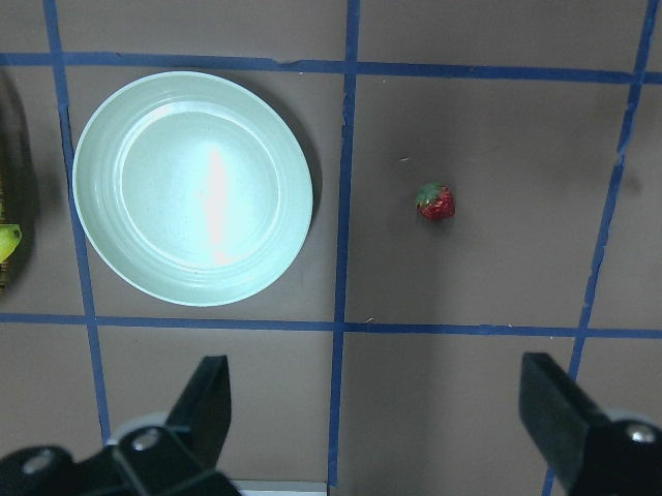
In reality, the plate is 7.8 in wide.
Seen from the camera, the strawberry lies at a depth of 16.1 in.
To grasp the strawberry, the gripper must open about 1.3 in.
